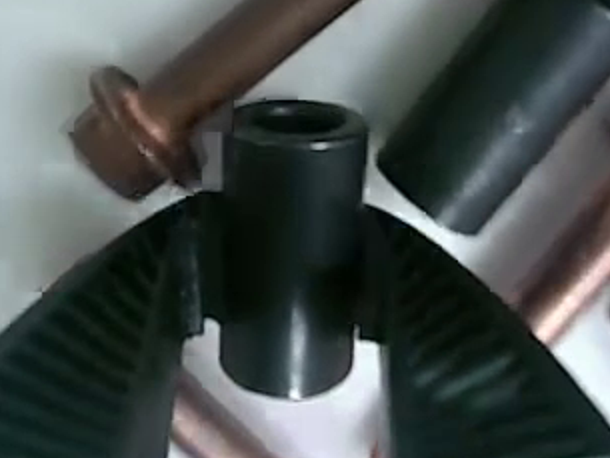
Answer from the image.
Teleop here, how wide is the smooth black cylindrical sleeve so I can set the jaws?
0.02 m
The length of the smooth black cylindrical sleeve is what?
0.04 m
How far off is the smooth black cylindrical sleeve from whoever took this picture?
0.11 m
